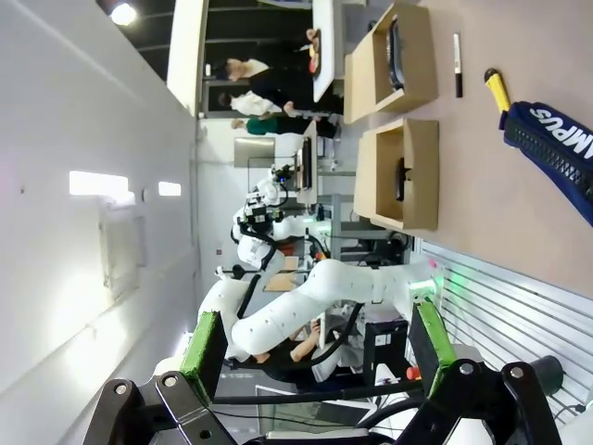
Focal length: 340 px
how far away is point <89, 55> from the camera in this shot
Approx. 2.02 m.
Ranking point <106, 163> and point <153, 248> by distance from the camera, which comes out farther?
Point <153, 248>.
Given point <510, 376> and point <43, 36>, return the one farther from the camera.
Point <43, 36>.
what depth is point <50, 272> at
Approx. 1.75 m.
